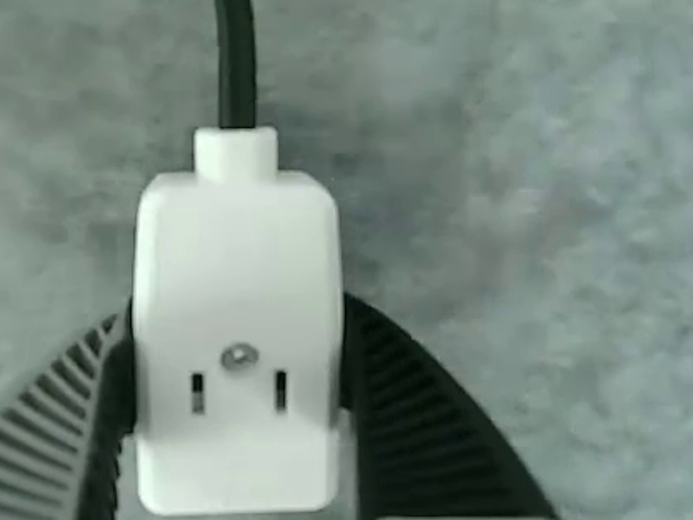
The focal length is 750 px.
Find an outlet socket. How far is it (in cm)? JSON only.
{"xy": [237, 275], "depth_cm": 10.9}
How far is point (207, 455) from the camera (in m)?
0.112
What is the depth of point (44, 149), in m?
0.128
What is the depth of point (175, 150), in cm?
12.6
